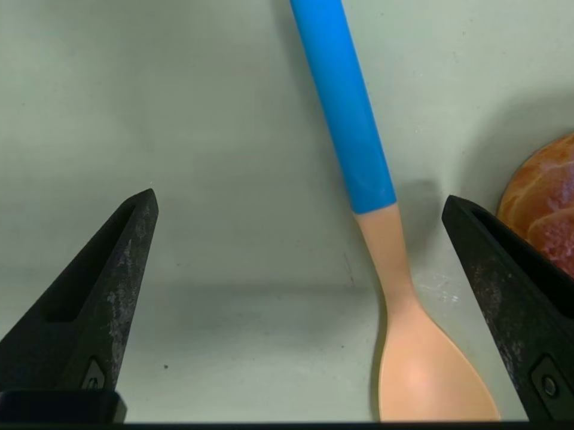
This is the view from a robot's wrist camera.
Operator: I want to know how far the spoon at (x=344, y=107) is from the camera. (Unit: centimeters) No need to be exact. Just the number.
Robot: 12
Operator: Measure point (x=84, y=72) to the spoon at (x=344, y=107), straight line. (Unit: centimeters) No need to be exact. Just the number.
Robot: 9
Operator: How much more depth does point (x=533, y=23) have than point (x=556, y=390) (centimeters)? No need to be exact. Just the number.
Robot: 6
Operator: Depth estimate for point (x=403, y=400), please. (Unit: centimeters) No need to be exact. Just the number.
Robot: 15
